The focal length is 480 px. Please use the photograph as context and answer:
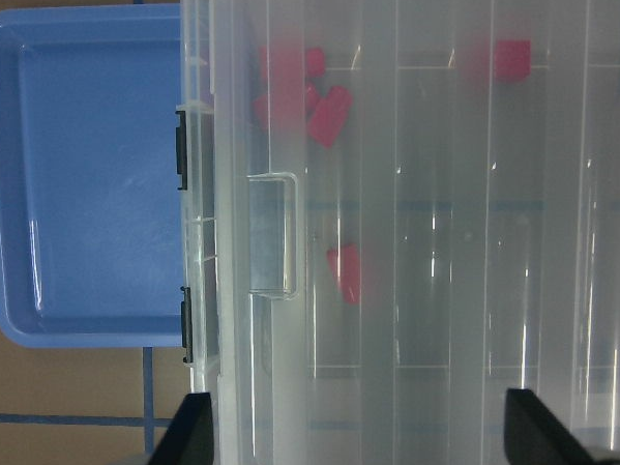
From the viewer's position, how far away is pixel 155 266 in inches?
19.78

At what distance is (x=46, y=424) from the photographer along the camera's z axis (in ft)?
1.732

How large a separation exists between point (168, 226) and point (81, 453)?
10.65 inches

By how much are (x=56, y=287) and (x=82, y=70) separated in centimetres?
22.5

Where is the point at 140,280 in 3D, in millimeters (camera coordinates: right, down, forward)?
(-177, 50, 505)

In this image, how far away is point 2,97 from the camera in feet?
1.553

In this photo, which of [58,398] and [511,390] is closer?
[511,390]

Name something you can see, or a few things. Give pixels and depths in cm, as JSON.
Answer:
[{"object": "tray", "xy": [89, 186], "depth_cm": 49.7}]

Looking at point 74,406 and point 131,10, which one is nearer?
point 131,10

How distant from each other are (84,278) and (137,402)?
0.473ft

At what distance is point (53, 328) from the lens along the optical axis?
50.1cm

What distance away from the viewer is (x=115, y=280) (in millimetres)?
506

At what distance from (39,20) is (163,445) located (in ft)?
1.567

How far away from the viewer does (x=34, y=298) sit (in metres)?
0.509

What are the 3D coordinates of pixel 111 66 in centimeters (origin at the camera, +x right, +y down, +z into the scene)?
(-19.9, -16.6, 48.3)

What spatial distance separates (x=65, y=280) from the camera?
508 mm

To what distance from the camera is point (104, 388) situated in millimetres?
520

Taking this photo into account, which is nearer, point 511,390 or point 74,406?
point 511,390
